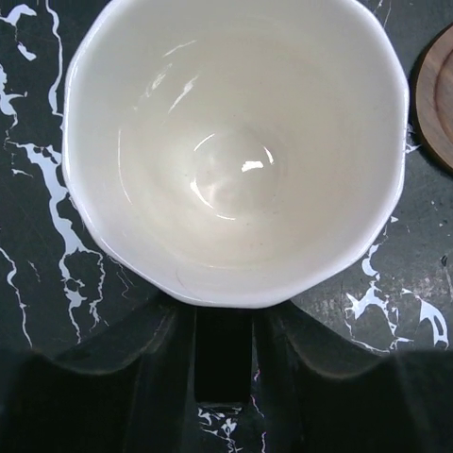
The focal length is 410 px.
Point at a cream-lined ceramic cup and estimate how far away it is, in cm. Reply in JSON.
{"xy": [237, 98], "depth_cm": 12.7}
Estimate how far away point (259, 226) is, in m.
0.13
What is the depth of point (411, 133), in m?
0.21
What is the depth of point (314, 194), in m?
0.12
